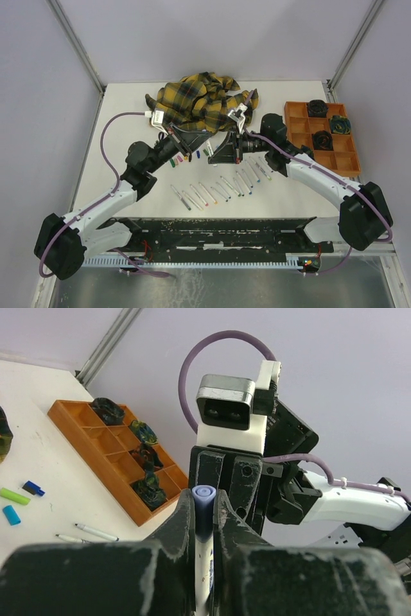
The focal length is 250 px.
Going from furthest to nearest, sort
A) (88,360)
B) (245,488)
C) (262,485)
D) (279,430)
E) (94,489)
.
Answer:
(88,360) → (94,489) → (279,430) → (262,485) → (245,488)

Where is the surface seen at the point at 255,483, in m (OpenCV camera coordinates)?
(0.036, 0.017, 0.196)

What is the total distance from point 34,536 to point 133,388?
0.56m

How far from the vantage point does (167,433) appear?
2.684 feet

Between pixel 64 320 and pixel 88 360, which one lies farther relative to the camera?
pixel 88 360

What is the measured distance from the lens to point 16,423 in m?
0.50

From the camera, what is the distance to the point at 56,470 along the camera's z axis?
49.8cm

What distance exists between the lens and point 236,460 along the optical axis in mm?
199

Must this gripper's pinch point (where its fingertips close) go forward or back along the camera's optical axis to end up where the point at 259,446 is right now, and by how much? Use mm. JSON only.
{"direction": "forward", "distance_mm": 60}

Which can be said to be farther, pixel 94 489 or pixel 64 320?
pixel 64 320

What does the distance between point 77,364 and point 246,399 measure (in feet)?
2.65

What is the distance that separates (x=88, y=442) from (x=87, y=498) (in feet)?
0.43

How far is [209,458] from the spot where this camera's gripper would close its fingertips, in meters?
0.06

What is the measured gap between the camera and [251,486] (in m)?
0.20

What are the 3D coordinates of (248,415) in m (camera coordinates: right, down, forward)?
(0.030, -0.034, 0.188)

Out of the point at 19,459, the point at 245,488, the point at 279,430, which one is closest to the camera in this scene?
the point at 245,488

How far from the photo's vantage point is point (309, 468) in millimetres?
721

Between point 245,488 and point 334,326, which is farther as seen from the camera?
point 334,326

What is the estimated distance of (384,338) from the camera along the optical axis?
0.61 metres

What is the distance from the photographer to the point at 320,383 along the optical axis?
673 mm

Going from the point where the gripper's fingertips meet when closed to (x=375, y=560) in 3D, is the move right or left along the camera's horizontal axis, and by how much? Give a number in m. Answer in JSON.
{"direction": "right", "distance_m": 0.024}

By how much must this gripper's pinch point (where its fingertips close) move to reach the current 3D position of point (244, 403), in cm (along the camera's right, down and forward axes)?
(2.7, -6.0, 2.6)

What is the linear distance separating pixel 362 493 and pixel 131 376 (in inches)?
28.69

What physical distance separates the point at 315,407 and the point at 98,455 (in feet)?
1.88

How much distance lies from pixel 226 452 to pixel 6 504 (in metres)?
0.38

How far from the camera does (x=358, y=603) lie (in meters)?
0.03

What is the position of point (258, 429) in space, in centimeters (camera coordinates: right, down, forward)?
(4.0, -2.7, 20.6)
